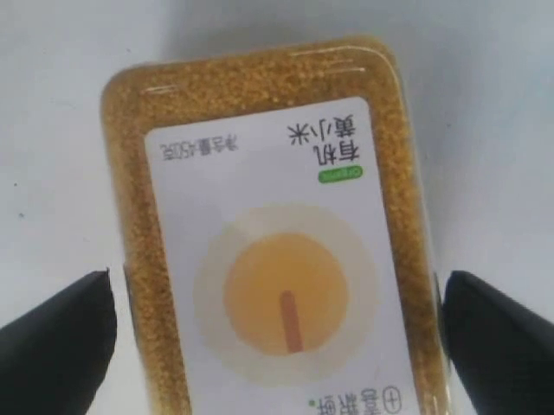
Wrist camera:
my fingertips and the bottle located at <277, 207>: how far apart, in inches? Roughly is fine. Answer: 1 in
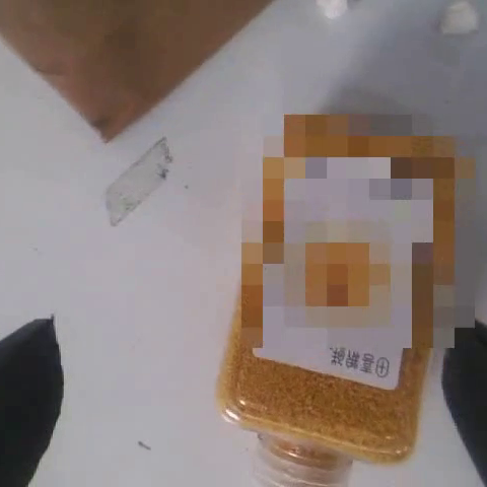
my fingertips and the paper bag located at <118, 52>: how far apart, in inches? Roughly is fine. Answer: 7 in
